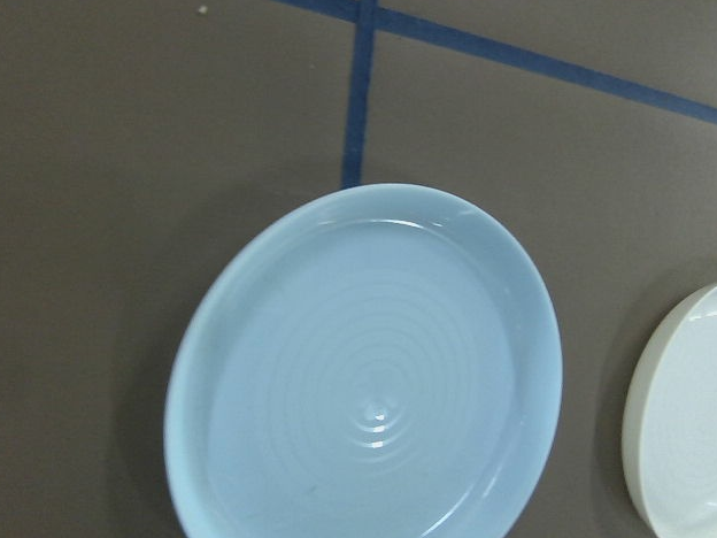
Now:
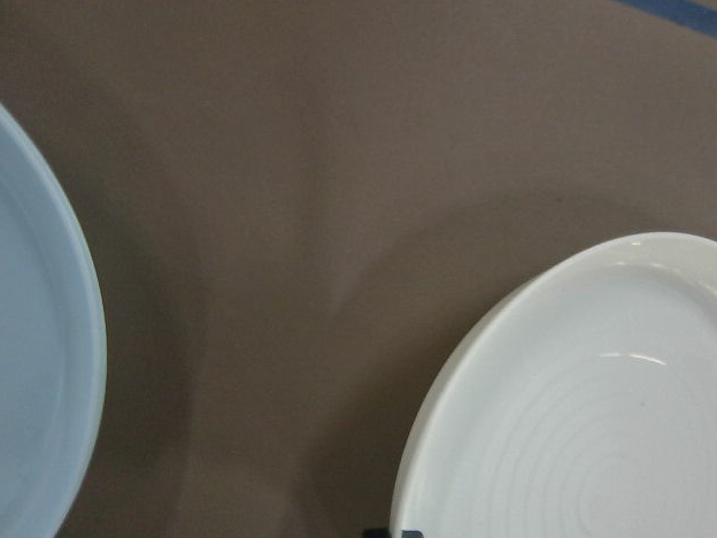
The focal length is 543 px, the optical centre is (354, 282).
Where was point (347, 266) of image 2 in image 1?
[570, 279]
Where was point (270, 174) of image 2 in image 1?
[530, 225]
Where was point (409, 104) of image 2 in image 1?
[601, 171]
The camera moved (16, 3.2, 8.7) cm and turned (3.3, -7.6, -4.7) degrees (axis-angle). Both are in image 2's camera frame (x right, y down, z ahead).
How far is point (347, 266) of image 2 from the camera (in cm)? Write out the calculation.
Same point in image 1: (570, 279)
Lens distortion: small
Corrected for the turn = (570, 279) rotated by (-3.3, 7.6, 4.7) degrees = (657, 333)
Shift in x = 657 - 347 = 310 px
Pixels from centre = 657 - 354 = 303 px
Depth = (focal length * move right - pixels from centre * move ahead) / shift = (543 * 16 - 303 * 8.7) / 310 = (8688 - 2636.1) / 310 = 6051.9 / 310 = 19.5 cm
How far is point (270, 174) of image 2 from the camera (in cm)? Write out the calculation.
Same point in image 1: (530, 225)
Lens distortion: small
Corrected for the turn = (530, 225) rotated by (-3.3, 7.6, 4.7) degrees = (616, 273)
Shift in x = 616 - 270 = 346 px
Pixels from centre = 616 - 354 = 262 px
Depth = (focal length * move right - pixels from centre * move ahead) / shift = (543 * 16 - 262 * 8.7) / 346 = (8688 - 2279.4) / 346 = 6408.6 / 346 = 18.5 cm
